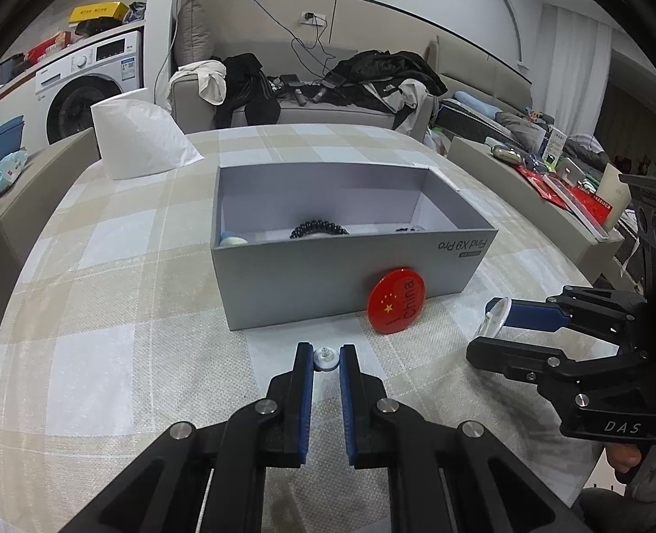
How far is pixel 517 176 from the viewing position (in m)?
0.376

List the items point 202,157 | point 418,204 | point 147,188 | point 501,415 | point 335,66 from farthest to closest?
point 335,66 > point 202,157 > point 147,188 > point 418,204 > point 501,415

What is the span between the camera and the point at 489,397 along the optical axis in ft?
0.458

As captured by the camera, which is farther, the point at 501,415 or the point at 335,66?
the point at 335,66

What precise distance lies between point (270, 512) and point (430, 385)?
0.113 m

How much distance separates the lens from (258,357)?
14.5 cm

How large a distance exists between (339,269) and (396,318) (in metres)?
0.051

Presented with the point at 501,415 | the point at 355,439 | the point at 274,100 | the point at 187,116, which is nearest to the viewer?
the point at 355,439

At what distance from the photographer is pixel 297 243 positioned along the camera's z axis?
0.411ft

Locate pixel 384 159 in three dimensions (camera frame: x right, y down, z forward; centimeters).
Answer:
(9.0, -17.3, 41.5)

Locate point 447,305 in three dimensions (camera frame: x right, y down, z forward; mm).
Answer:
(91, 29, 195)

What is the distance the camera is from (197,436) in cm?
6.2

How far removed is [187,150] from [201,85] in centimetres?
80.7

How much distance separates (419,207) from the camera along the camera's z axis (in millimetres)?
251

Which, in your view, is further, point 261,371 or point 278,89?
point 278,89

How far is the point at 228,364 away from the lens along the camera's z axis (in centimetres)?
13.9

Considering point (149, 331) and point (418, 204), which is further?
point (418, 204)

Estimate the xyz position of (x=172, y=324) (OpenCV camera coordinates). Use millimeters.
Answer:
(-98, 35, 151)

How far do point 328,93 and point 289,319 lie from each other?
1361mm

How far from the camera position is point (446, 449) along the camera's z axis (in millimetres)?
60

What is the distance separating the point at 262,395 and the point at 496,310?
14.3cm

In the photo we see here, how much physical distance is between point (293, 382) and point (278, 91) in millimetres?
1393

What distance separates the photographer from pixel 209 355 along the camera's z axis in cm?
14.1
